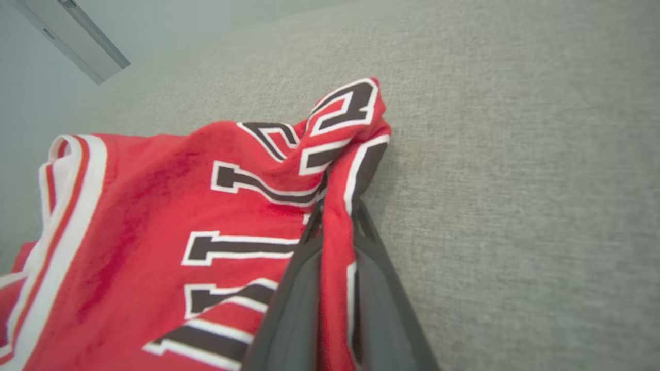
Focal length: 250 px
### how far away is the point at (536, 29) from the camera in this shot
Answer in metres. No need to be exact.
Close to 0.15 metres.

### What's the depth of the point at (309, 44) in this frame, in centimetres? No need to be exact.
It's about 22 centimetres away.

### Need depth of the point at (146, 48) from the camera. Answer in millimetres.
I'd say 821 millimetres.

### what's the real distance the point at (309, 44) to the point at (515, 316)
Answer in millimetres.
The distance is about 233 millimetres.

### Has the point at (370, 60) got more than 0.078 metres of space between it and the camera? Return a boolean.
True

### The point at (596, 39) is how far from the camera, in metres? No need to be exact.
Close to 0.13 metres.

